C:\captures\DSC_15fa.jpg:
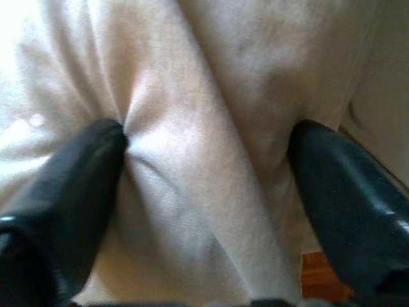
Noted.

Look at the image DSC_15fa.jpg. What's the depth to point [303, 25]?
The camera sees point [303, 25] at a depth of 2.9 inches.
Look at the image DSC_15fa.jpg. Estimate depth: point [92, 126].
The distance between the lens and point [92, 126] is 3.1 inches.
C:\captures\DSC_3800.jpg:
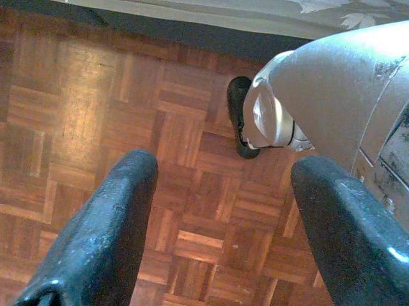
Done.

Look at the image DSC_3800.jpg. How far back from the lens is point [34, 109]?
Point [34, 109] appears at a camera distance of 26.4 inches.
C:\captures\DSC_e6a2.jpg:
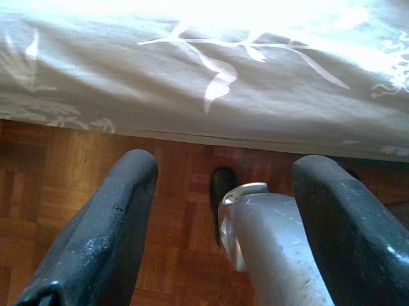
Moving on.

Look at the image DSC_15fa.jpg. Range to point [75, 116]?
Point [75, 116] is at a depth of 3.4 inches.
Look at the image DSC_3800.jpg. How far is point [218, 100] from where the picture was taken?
The camera sees point [218, 100] at a depth of 25.7 inches.
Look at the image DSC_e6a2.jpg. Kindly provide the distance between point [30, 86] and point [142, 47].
The straight-line distance between point [30, 86] and point [142, 47] is 5.0 inches.
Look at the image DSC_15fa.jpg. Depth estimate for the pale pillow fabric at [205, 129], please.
The image puts the pale pillow fabric at [205, 129] at a depth of 2.7 inches.
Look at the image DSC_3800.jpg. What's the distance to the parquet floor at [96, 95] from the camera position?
The range from the camera to the parquet floor at [96, 95] is 25.9 inches.
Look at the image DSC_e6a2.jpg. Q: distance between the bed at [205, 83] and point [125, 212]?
The vector from the bed at [205, 83] to point [125, 212] has a length of 6.2 inches.
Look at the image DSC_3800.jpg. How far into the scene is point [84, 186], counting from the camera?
The range from the camera to point [84, 186] is 27.7 inches.
